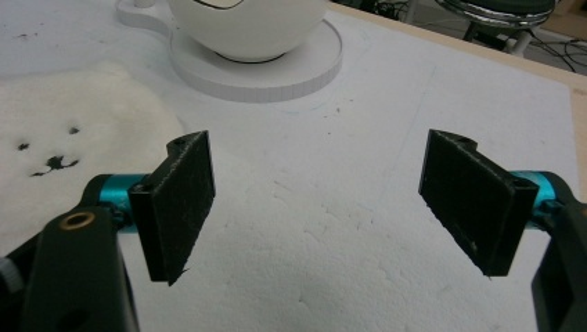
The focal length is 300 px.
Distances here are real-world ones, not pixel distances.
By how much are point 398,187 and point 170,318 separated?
152 mm

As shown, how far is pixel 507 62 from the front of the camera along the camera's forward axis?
0.329m

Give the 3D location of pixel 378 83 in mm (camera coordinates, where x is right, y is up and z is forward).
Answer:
(79, 76, 278)

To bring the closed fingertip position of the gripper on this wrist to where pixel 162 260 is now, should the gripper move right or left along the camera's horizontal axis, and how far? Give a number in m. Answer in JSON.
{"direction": "left", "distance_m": 0.041}

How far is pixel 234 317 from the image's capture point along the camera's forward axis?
14.3cm

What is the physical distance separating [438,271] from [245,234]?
0.356ft

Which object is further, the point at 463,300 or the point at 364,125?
the point at 364,125

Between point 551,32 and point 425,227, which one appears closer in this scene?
point 425,227

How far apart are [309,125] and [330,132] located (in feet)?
0.056

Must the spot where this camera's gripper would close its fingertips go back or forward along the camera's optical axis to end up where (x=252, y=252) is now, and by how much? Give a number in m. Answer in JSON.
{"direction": "forward", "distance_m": 0.052}

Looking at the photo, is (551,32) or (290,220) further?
(551,32)

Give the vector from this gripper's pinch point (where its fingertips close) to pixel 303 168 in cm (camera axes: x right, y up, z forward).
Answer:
(-0.1, 0.5, 9.4)

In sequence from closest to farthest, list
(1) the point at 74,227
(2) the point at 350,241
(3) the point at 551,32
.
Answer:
1. (1) the point at 74,227
2. (2) the point at 350,241
3. (3) the point at 551,32

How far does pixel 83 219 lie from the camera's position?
0.223 ft

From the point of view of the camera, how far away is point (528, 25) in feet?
2.593

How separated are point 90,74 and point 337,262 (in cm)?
20.3

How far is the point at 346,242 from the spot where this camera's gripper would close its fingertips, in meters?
0.074

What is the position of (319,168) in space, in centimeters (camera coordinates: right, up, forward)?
(1.8, -0.2, 20.7)

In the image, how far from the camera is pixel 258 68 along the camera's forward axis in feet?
0.849

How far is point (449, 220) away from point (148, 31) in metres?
0.338

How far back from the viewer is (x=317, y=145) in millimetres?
221

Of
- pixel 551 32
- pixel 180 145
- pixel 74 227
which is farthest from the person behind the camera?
pixel 551 32

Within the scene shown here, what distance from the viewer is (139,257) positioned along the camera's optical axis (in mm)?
158

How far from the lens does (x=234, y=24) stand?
21.2 centimetres

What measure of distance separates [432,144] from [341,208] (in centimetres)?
9.4

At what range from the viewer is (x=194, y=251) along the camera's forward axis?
0.163 m

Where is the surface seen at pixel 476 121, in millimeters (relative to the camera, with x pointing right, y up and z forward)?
(155, 38, 252)
